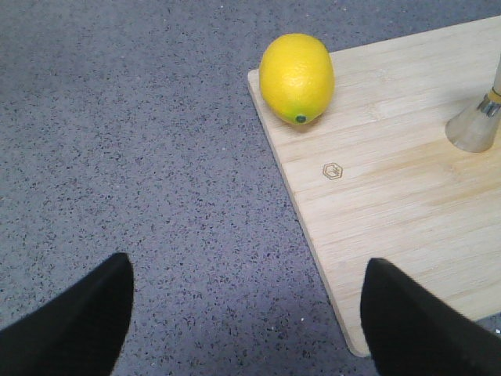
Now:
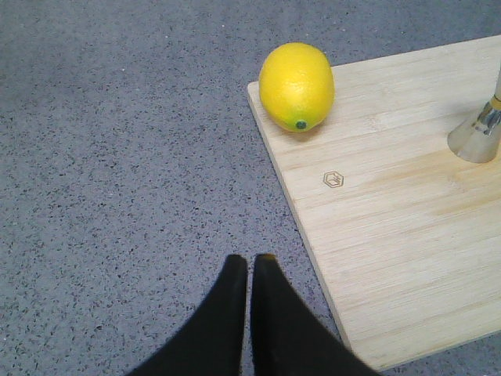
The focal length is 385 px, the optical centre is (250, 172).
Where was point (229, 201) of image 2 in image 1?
[232, 192]
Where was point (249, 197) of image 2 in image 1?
[250, 188]
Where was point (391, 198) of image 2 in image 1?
[388, 189]
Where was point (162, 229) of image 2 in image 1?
[168, 221]
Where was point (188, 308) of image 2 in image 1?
[195, 296]
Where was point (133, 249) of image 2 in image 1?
[141, 240]
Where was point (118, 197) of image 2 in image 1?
[124, 189]
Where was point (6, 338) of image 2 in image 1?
hidden
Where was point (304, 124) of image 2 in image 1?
[303, 118]
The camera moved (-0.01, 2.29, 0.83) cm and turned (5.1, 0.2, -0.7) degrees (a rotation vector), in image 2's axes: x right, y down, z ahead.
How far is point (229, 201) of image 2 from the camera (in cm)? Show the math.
Same point in image 1: (232, 192)
Lens distortion: small
Corrected for the turn = (232, 192) rotated by (-5.1, -0.2, 0.7) degrees = (230, 226)
Disparity in y = 226 - 201 = 25 px
Pixels from centre = 226 - 172 = 54 px
Depth = (focal length * move down - pixels from centre * move ahead) / disparity = (385 * 2.29 - 54 * 0.83) / 25 = (881.65 - 44.82) / 25 = 836.83 / 25 = 33.5 cm
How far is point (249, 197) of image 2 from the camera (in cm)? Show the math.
Same point in image 1: (250, 188)
Lens distortion: small
Corrected for the turn = (250, 188) rotated by (-5.1, -0.2, 0.7) degrees = (248, 223)
Disparity in y = 223 - 197 = 26 px
Pixels from centre = 223 - 172 = 51 px
Depth = (focal length * move down - pixels from centre * move ahead) / disparity = (385 * 2.29 - 51 * 0.83) / 26 = (881.65 - 42.33) / 26 = 839.32 / 26 = 32.3 cm
